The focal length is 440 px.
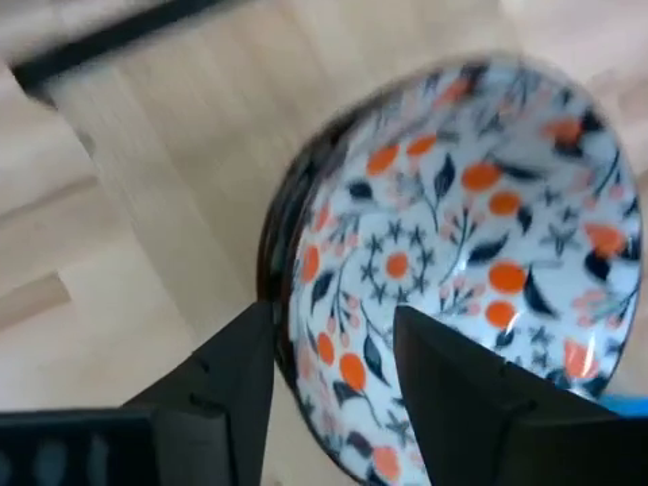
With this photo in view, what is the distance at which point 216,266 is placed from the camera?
22.2 centimetres

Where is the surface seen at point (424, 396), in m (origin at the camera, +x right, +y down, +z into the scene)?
(0.019, 0.030, 0.085)

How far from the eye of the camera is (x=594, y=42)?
44.1cm

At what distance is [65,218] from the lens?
0.315m

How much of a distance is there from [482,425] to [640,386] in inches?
20.48

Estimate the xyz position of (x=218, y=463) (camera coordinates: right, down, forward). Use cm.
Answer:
(-1.4, 2.9, 5.6)

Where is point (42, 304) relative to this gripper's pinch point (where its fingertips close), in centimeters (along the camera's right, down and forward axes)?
(-21.2, 2.6, 19.9)

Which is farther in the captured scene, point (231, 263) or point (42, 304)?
point (42, 304)

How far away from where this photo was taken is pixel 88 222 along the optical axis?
0.320 meters

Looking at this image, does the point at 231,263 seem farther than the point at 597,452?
Yes

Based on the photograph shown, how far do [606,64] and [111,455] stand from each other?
1.785 ft

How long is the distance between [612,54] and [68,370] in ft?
1.874

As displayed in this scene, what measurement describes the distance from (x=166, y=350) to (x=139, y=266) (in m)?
0.070

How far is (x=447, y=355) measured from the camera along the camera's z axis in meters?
0.078

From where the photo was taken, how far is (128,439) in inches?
1.35

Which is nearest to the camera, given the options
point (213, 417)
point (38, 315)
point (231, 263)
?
point (213, 417)

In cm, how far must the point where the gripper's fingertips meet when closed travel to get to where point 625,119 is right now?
48.3

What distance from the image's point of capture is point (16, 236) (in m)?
0.303

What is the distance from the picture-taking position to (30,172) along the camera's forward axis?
30.7 centimetres

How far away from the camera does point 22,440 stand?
0.111ft

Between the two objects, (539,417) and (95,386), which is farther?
(95,386)

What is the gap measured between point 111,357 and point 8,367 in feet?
0.229

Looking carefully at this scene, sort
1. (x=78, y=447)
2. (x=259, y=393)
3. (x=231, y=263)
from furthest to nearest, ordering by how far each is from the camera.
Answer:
(x=231, y=263), (x=259, y=393), (x=78, y=447)

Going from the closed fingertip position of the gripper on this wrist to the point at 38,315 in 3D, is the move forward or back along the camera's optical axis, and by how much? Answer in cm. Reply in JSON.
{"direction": "forward", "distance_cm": 19.9}

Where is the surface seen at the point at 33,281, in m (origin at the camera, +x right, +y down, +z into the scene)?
(-0.214, 0.028, 0.307)

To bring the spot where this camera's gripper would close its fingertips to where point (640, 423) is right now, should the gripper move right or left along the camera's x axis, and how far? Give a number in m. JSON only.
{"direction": "right", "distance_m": 0.025}

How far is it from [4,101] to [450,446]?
365 mm
